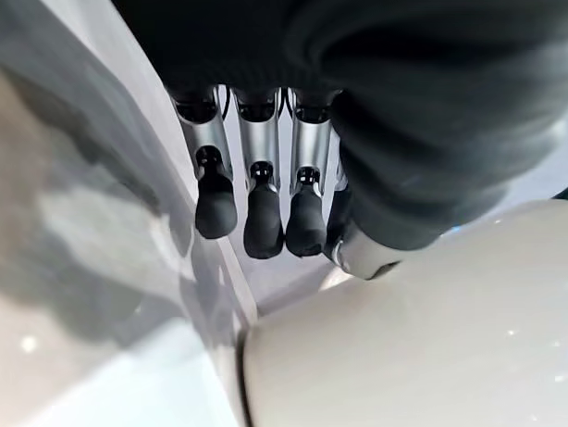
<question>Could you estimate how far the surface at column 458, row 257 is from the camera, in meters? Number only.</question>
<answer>0.146</answer>
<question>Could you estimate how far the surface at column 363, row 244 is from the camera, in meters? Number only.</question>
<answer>0.104</answer>
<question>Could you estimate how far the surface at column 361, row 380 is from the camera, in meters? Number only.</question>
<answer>0.134</answer>
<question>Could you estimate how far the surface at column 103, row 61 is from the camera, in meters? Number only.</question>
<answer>0.159</answer>
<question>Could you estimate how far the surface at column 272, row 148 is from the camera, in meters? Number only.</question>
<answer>0.143</answer>
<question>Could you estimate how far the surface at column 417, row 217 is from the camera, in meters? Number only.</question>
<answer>0.076</answer>
